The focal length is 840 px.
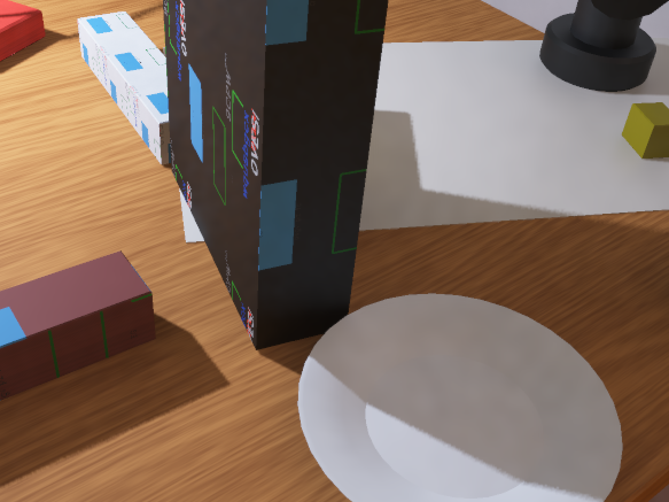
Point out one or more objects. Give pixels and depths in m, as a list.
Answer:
- plate (459, 421): 0.473 m
- box (130, 75): 0.672 m
- block (652, 130): 0.692 m

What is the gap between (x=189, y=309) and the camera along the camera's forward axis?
530mm

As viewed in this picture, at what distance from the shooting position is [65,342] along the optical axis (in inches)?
18.34

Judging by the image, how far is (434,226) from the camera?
61.6 cm

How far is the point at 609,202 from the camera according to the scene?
65.7 centimetres

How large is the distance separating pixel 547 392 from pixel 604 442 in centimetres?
4.7

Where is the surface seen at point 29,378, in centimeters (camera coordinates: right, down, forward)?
(-16.9, 7.1, 46.5)

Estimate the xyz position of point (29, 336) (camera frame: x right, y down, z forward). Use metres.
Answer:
(-0.163, 0.045, 0.448)

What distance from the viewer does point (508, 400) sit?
1.601 feet

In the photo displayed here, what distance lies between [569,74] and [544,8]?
46.3cm

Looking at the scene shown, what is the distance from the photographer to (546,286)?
0.57 meters

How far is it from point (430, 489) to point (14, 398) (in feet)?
0.77

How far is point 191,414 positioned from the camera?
46.7cm

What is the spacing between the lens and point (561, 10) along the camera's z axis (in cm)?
119.2
